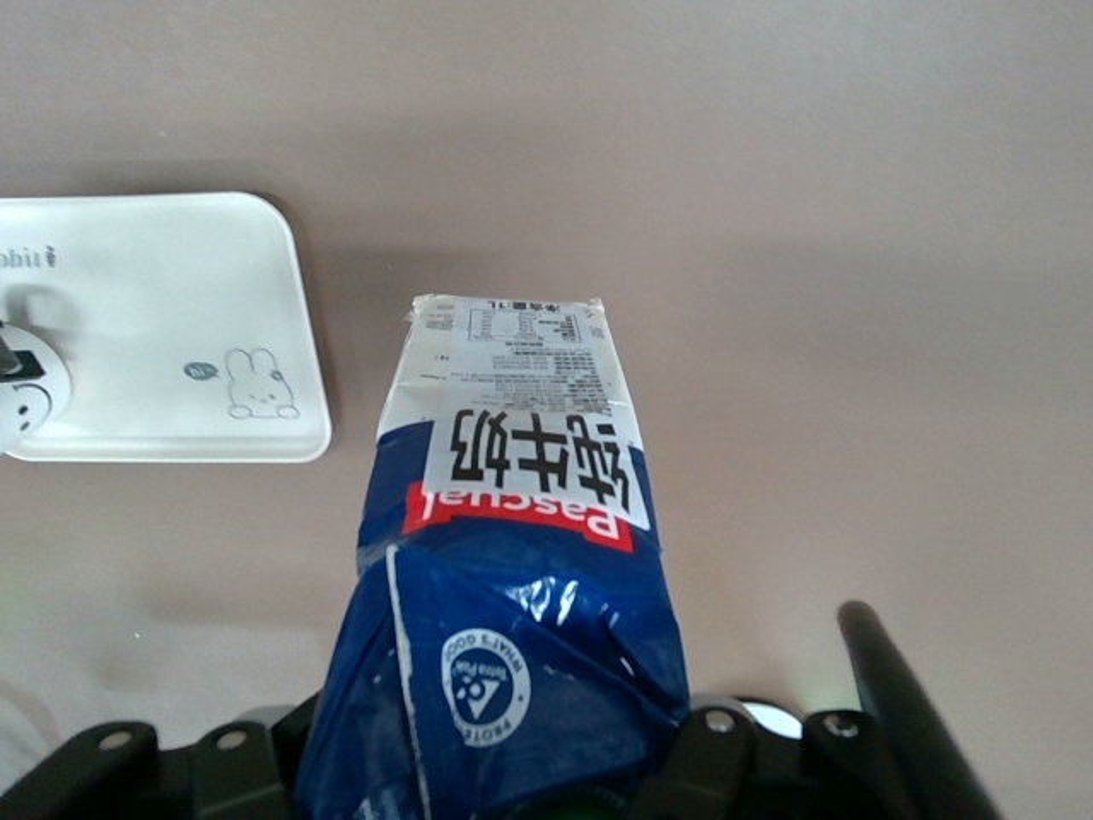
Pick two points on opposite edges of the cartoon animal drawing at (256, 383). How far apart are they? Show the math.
Actual span: about 4.8 cm
Edge pixels: (229, 383), (286, 383)
Span in pixels = 286 - 229 = 57 px
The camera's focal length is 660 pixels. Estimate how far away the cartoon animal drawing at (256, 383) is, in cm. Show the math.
Depth = focal length * actual span / span in pixels = 660 * 4.8 / 57 = 55.6 cm
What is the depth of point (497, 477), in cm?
14.0
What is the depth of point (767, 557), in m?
0.596
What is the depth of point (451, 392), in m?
0.177
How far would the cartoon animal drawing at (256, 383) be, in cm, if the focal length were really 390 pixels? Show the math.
Depth = focal length * actual span / span in pixels = 390 * 4.8 / 57 = 32.8 cm
